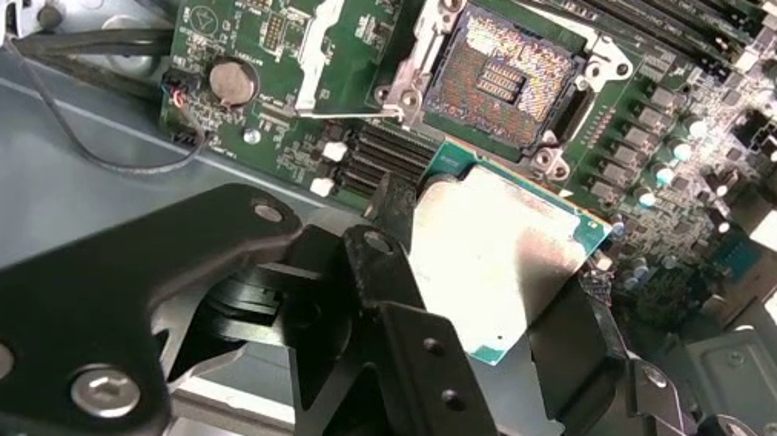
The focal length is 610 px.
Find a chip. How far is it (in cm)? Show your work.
Location: (504, 80)
Opposite edges: (443, 55), (560, 107)
Size in the image = sqrt((560 - 443)^2 + (107 - 55)^2) = 128 px
True size ≈ 5.9 cm
Distance = focal length * true size / size in the image = 610 * 5.9 / 128 = 28.1 cm
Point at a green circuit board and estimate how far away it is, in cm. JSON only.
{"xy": [699, 3], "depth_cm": 25.6}
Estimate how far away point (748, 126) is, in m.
0.287
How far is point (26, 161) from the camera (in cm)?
24.8
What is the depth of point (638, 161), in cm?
30.0
